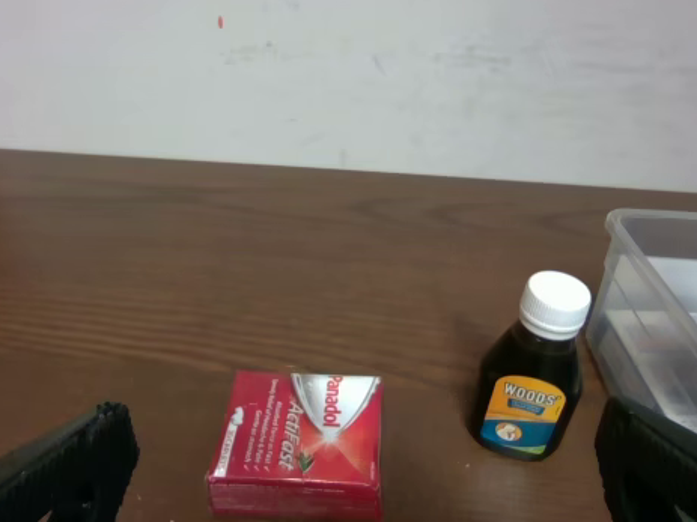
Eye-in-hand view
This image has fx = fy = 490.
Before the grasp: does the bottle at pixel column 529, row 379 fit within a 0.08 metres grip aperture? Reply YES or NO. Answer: YES.
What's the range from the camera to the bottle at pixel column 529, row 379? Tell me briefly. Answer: Approximately 0.246 metres.
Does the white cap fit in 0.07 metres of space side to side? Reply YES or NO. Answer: YES.
